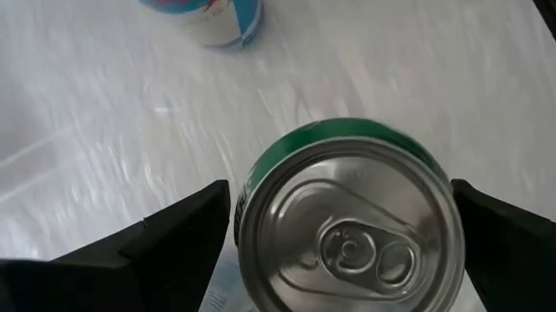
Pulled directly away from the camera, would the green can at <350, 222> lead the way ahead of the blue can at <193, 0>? no
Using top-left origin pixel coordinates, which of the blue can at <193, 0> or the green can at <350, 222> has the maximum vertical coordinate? the green can
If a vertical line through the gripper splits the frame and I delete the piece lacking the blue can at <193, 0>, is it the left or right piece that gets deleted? right
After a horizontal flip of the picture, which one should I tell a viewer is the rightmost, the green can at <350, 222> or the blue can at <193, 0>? the blue can
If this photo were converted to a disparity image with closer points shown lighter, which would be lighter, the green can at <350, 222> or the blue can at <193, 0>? the green can
